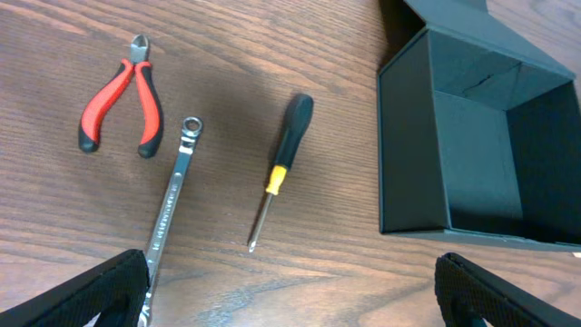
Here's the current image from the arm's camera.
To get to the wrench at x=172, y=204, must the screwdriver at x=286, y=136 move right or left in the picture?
left
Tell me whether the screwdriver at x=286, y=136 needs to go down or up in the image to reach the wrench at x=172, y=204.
down
